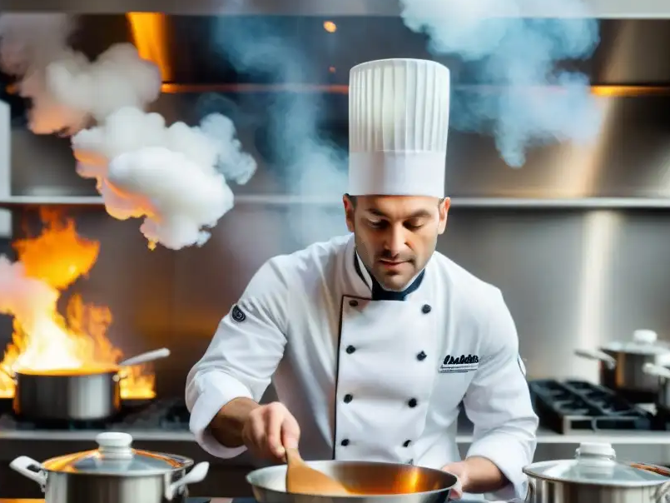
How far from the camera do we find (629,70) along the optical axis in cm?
319

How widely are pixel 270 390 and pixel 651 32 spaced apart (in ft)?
5.85

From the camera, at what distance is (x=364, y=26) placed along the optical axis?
2637 mm

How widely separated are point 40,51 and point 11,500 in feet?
5.50

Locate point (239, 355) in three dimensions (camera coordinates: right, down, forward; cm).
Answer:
(-22, 23, 205)

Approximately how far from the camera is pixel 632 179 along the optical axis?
3429mm

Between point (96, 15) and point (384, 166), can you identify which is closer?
point (384, 166)

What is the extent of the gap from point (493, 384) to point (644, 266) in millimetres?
1564

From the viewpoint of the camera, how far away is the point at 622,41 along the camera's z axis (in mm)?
2795

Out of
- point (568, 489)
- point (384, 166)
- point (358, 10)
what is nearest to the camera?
point (568, 489)

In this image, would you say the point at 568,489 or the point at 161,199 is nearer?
the point at 568,489

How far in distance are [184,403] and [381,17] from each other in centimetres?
147

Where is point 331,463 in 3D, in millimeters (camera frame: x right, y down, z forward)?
(-5, 352, 1507)

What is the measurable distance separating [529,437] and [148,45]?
172 cm

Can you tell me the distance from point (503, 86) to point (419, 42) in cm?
68

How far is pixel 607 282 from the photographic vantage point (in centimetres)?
344

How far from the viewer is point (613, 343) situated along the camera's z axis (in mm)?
3249

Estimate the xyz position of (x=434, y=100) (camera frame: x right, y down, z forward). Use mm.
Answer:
(216, -326, 1961)

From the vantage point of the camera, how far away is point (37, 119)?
11.0ft

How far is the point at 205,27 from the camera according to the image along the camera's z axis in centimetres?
266

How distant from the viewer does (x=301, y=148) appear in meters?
3.37

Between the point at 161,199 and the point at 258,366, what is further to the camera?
the point at 161,199

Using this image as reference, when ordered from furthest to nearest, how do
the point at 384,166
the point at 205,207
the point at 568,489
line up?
the point at 205,207
the point at 384,166
the point at 568,489
